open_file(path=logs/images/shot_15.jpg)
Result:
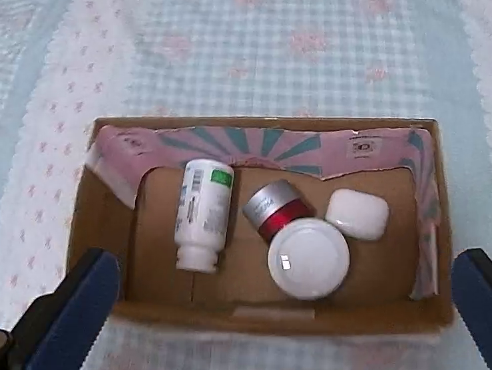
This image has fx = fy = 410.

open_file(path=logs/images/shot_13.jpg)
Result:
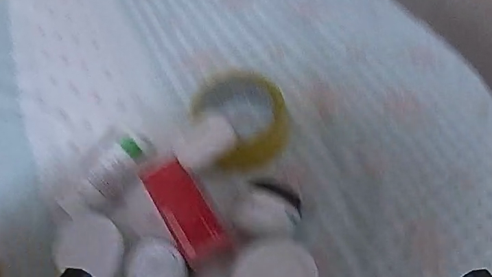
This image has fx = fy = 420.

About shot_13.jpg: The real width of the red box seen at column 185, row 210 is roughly 42 millimetres.
